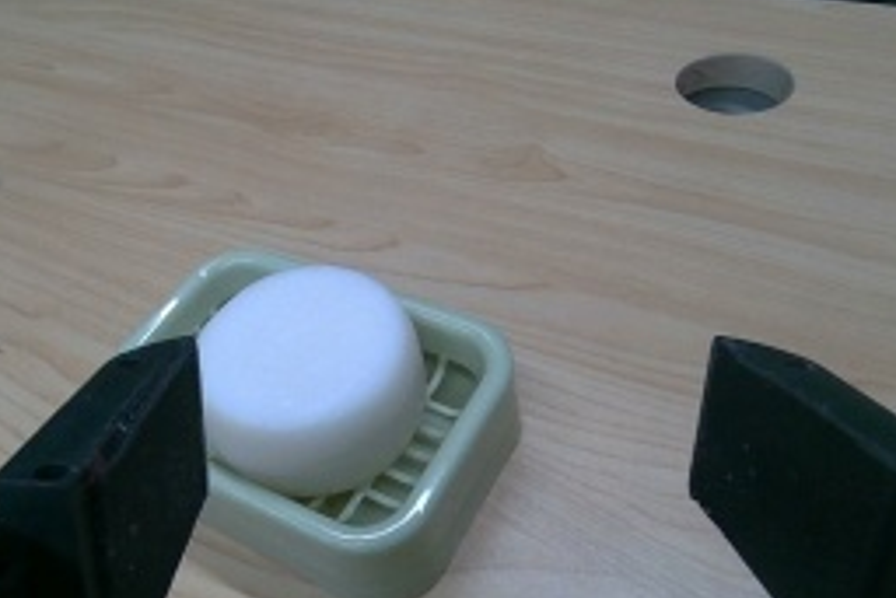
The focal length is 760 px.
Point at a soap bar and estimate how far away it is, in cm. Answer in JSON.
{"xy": [313, 375], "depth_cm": 20.3}
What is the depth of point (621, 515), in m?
0.22
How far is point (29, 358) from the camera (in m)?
0.30
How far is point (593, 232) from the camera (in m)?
0.30
